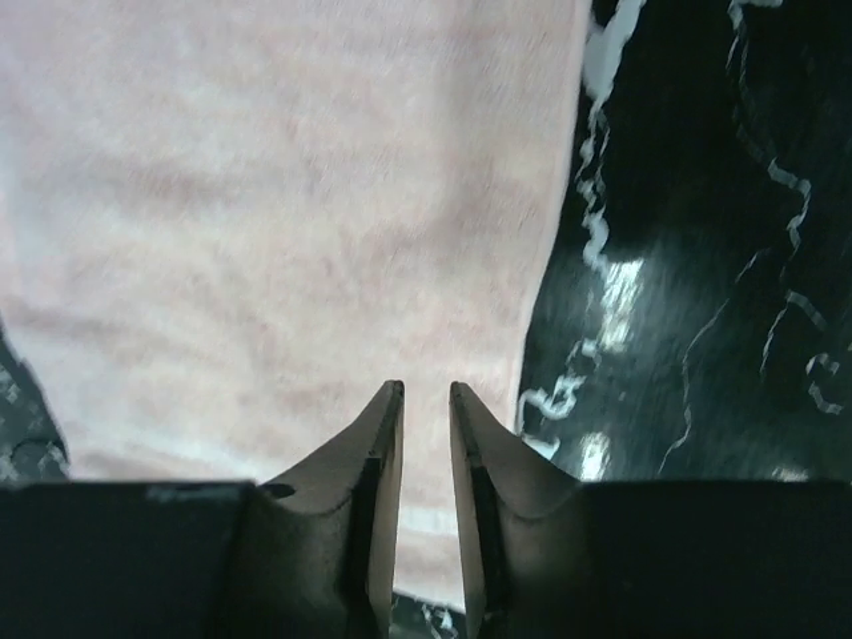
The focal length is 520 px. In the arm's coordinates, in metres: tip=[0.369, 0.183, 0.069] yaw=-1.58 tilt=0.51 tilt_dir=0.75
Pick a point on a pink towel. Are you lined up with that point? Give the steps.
Pink towel: pixel (266, 200)
Where the gripper would land: (483, 303)
Offset right in the image ≈ -0.090 m
Offset up in the image ≈ 0.032 m
Image right, in the arm's axes = (cos(yaw), sin(yaw)) = (cos(-1.58), sin(-1.58)) = (-0.009, -1.000)
Image up, in the arm's axes = (-sin(yaw), cos(yaw)) = (1.000, -0.009)
Move = offset right × image right + offset up × image up = -0.090 × (-0.009, -1.000) + 0.032 × (1.000, -0.009) = (0.033, 0.090) m
Target = tip + move = (0.369, 0.183) + (0.033, 0.090) = (0.402, 0.273) m
Length of the move = √(0.033² + 0.090²) = 0.096 m
Lined up (within 0.02 m)? 0.096 ≥ 0.02, so no
